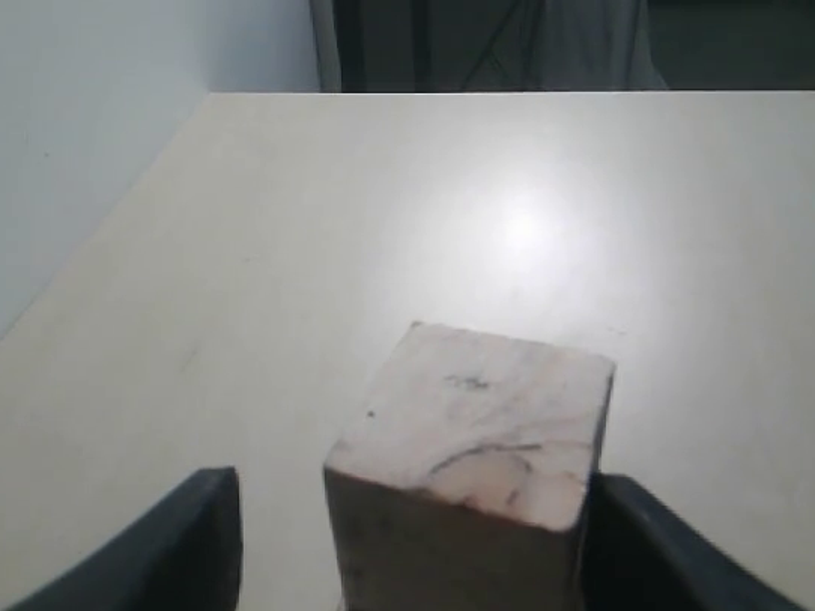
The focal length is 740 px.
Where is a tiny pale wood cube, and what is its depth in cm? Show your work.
Pixel: (456, 477)
Endpoints: (324, 468), (579, 513)
Apparent span = √((579 - 324)² + (513 - 468)²) = 259 px
True span ≈ 3.8 cm
Distance = focal length × true span / apparent span = 740 × 3.8 / 259 = 10.9 cm
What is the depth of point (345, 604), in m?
0.135
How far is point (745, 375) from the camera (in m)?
0.462
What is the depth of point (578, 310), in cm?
51.9
